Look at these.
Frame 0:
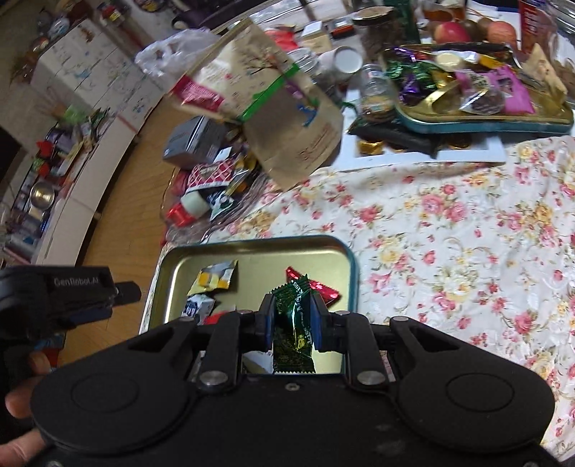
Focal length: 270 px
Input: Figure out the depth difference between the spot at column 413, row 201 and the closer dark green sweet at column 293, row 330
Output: ~17.4 cm
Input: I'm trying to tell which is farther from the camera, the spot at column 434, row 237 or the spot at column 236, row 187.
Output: the spot at column 236, row 187
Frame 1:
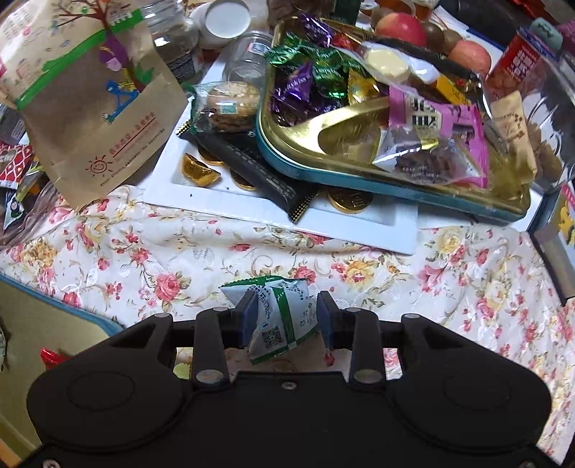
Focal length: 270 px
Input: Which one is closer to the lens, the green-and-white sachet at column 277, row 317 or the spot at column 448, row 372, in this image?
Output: the spot at column 448, row 372
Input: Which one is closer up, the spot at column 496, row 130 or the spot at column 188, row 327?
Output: the spot at column 188, row 327
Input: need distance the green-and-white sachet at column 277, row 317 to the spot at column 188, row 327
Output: ~7.4 cm
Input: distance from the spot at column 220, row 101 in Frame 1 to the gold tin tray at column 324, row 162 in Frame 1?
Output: ~10.0 cm
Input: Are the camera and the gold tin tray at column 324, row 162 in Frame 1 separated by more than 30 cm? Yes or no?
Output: no
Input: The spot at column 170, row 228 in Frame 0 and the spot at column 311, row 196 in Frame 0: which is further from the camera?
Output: the spot at column 170, row 228 in Frame 0
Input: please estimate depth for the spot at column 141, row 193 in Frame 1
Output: ~20.3 cm
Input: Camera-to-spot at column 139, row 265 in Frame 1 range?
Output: ~19.3 cm
